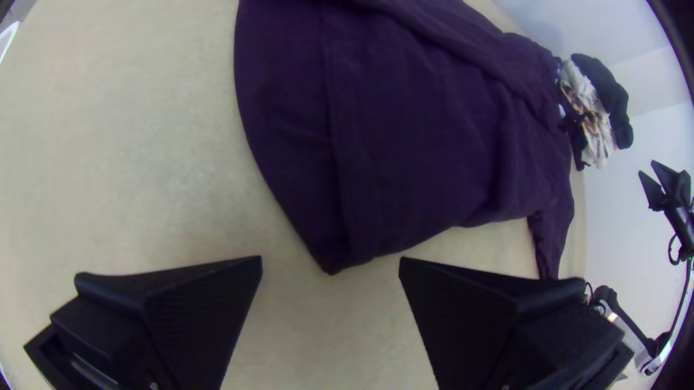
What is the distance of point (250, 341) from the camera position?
0.397ft

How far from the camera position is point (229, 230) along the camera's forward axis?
0.124 m

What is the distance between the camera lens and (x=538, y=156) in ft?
0.835

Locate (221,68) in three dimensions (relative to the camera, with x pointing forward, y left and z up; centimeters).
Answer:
(12.7, 6.5, 8.0)

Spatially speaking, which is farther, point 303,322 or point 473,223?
point 473,223

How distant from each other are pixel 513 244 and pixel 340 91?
0.245 metres

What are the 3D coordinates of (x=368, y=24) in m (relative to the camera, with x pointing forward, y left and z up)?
(0.157, -0.030, 0.136)

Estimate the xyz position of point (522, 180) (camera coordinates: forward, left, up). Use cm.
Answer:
(21.0, -20.9, 2.1)

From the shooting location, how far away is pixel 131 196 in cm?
10.4

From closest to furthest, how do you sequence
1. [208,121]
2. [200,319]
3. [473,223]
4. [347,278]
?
1. [200,319]
2. [208,121]
3. [347,278]
4. [473,223]

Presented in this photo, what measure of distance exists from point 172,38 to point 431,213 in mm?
213

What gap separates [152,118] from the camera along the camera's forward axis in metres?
0.110

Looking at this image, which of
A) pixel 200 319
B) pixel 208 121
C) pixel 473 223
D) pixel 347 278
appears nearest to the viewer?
pixel 200 319

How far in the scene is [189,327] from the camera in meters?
0.054

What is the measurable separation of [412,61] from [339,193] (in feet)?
0.406

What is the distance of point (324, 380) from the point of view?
134mm

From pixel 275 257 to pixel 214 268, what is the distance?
0.197ft

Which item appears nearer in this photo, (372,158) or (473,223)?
(372,158)

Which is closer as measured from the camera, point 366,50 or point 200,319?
point 200,319

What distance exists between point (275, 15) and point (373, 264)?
0.185 m

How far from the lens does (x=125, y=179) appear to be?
103 millimetres

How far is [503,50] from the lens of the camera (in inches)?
9.86

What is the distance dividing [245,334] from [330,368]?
2.41 inches
